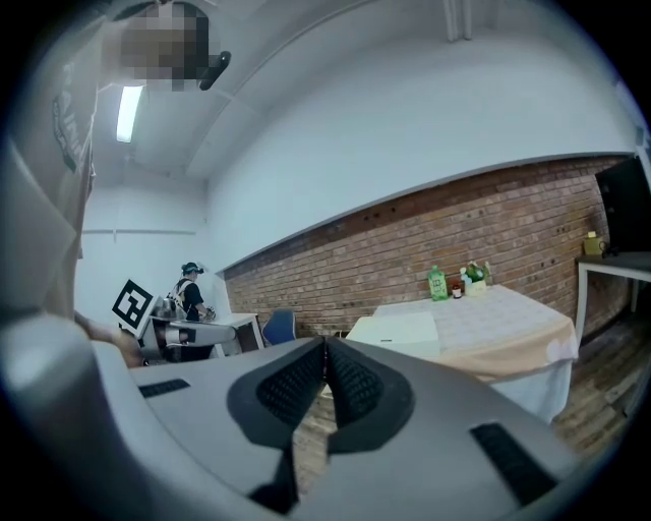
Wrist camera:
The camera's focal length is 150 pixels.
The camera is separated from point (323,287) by 4.1 feet.
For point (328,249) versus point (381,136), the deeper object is point (328,249).
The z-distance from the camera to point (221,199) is 6.2 feet.
